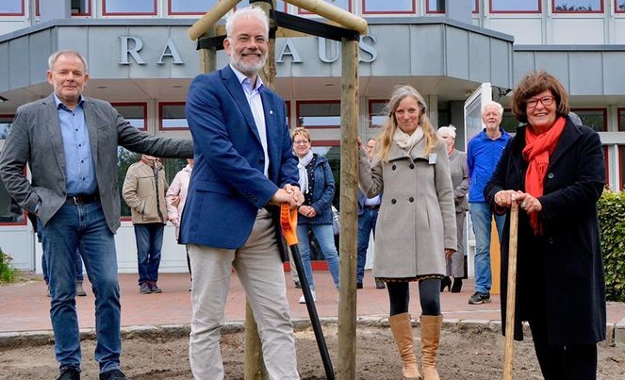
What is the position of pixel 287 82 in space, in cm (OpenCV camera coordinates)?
(-45, -198, 1467)

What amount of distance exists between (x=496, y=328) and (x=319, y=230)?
289 centimetres

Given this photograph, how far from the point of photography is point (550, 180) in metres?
4.34

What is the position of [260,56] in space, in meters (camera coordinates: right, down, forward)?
(-0.27, -0.69, 4.11)

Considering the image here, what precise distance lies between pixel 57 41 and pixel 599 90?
10.8 metres

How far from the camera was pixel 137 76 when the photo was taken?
1391cm

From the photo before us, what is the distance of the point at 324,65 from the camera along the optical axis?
1394 centimetres

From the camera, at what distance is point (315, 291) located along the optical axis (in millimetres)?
10810

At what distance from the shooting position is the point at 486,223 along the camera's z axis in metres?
9.52

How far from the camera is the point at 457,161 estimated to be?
33.7 ft

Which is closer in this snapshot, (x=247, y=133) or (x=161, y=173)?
(x=247, y=133)

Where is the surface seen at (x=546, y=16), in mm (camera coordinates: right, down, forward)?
(5347, -3967, 18100)

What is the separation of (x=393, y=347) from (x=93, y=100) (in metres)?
3.13

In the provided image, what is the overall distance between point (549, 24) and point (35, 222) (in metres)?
12.6

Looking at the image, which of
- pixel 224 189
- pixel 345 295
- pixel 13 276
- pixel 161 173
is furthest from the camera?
pixel 13 276

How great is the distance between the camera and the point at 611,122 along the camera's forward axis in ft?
59.7

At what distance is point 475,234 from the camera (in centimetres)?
950

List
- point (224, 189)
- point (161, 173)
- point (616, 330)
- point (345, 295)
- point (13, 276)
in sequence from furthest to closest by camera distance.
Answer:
point (13, 276)
point (161, 173)
point (616, 330)
point (345, 295)
point (224, 189)

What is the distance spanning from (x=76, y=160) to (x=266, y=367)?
1.95m

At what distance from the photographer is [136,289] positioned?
11.9m

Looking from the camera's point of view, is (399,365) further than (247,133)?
Yes

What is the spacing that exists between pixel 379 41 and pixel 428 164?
9.08 m

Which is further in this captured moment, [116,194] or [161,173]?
[161,173]
